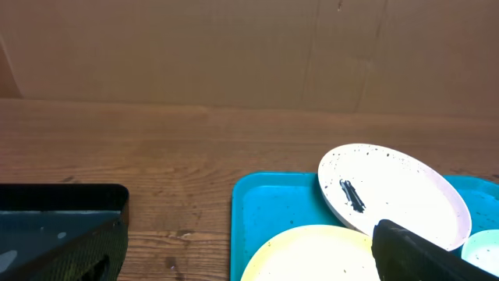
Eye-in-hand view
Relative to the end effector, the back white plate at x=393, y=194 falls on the right.
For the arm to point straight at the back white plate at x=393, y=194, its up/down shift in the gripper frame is 0.148m down.
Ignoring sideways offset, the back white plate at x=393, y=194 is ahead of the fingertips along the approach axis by 0.212m.
